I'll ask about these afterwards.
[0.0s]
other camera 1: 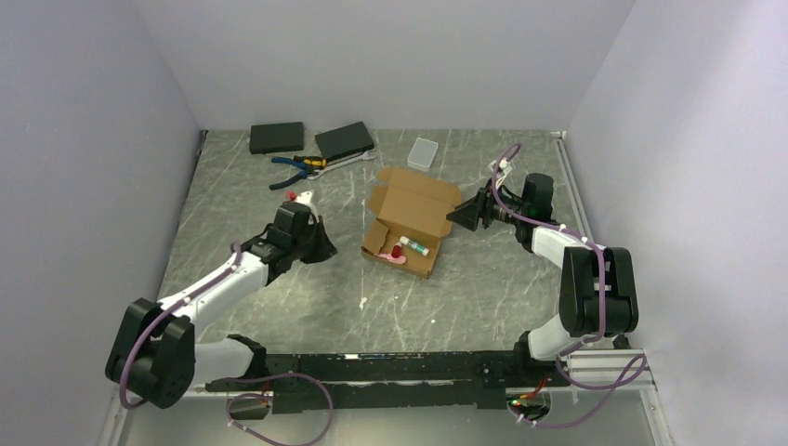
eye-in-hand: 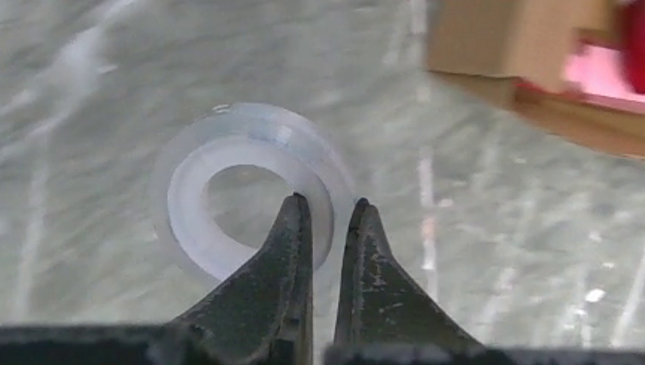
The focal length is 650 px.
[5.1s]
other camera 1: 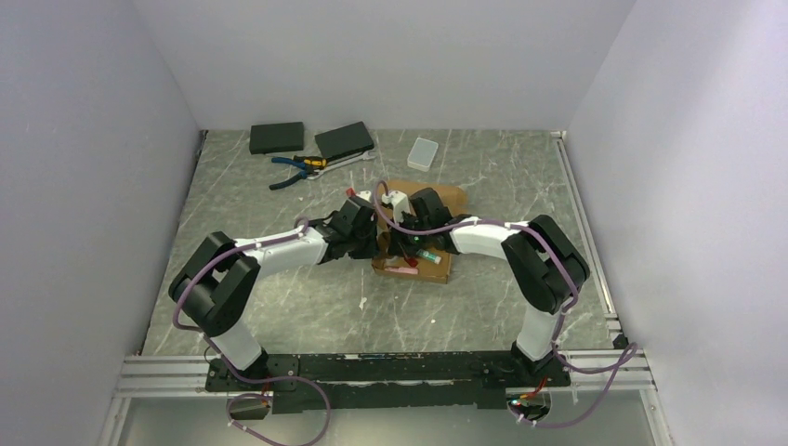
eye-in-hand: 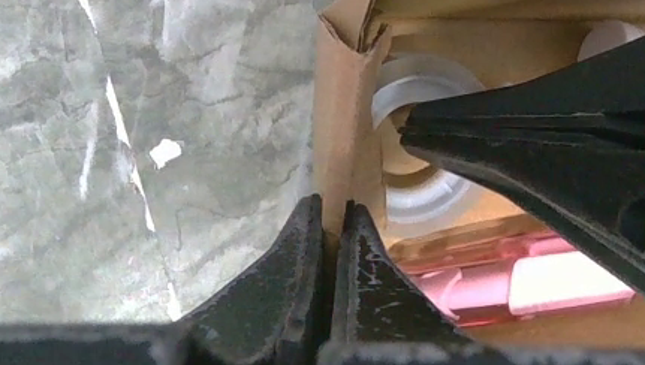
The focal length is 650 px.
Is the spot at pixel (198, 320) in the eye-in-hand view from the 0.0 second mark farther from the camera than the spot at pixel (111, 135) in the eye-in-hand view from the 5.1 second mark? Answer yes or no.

no

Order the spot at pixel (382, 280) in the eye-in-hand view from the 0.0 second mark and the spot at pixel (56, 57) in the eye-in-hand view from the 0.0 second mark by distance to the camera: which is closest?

the spot at pixel (382, 280) in the eye-in-hand view from the 0.0 second mark

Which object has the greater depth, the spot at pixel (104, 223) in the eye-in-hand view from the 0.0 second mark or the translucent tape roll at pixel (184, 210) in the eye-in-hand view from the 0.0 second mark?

the spot at pixel (104, 223) in the eye-in-hand view from the 0.0 second mark

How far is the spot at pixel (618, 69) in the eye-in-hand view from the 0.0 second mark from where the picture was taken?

242 mm

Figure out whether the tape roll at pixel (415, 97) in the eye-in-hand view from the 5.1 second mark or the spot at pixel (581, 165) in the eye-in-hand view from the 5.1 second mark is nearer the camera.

the spot at pixel (581, 165) in the eye-in-hand view from the 5.1 second mark

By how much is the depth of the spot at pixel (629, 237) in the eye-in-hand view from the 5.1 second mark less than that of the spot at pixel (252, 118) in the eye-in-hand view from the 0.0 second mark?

55 mm

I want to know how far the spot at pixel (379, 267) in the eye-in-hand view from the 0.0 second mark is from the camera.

103 mm

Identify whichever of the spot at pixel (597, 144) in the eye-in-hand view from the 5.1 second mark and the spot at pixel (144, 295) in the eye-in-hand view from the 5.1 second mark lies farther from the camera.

the spot at pixel (144, 295) in the eye-in-hand view from the 5.1 second mark

